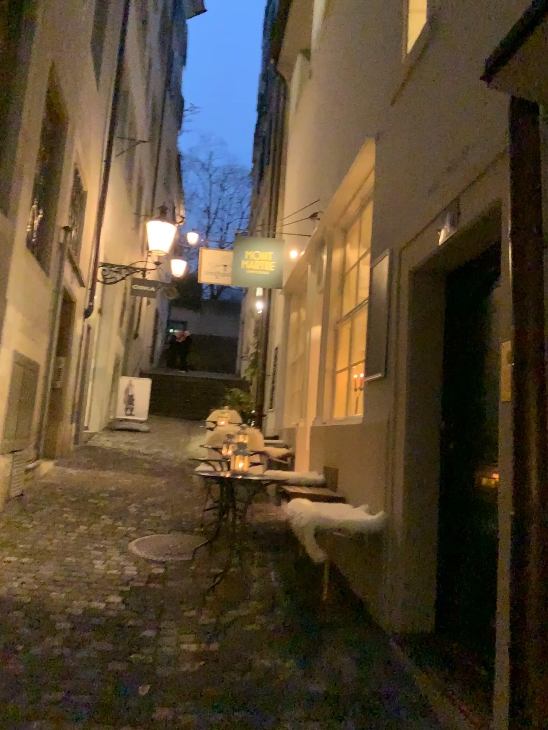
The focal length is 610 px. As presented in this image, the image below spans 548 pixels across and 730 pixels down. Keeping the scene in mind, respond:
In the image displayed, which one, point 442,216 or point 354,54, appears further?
point 354,54

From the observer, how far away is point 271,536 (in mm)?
4715

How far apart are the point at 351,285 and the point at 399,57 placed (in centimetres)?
146

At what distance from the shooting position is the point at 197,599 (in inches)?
143

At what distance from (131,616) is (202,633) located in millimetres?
427

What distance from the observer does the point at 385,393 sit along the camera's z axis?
3.42m

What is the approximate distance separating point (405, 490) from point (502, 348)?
1358 mm

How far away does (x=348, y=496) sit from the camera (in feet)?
12.7

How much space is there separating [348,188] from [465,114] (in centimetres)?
199

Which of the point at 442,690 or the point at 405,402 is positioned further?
the point at 405,402

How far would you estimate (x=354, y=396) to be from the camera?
399cm

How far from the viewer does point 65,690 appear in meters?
2.48

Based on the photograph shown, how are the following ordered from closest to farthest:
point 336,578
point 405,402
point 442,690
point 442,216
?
1. point 442,690
2. point 442,216
3. point 405,402
4. point 336,578

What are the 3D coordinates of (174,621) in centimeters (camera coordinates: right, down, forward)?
(-54, 143, 328)

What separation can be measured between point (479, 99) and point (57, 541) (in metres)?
3.88

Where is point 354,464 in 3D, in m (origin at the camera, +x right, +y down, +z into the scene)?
(0.52, 0.69, 3.85)

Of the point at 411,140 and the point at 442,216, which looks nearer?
the point at 442,216

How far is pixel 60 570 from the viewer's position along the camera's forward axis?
12.6ft

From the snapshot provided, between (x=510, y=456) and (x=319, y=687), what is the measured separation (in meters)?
1.42

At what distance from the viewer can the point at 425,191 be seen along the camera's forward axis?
3.04m

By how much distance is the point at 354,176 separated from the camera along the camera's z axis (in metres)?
4.45

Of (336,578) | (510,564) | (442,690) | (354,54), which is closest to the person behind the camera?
(510,564)

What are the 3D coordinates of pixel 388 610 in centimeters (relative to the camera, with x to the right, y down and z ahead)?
(60, 133, 318)
